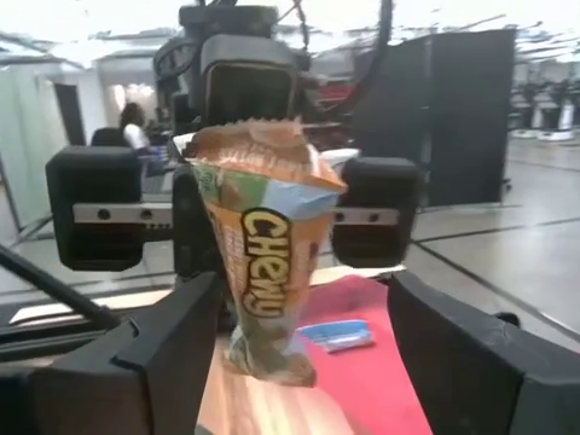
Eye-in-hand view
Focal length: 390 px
Now determine: pixel (481, 267) or pixel (61, 65), which is farther from the camera? pixel (61, 65)
Pixel (486, 106) and pixel (401, 208): which one is nearer to the camera? pixel (401, 208)
I want to know how far pixel (401, 208) is from pixel (446, 214). I need it in metres. Roughly is fine. 4.4 m
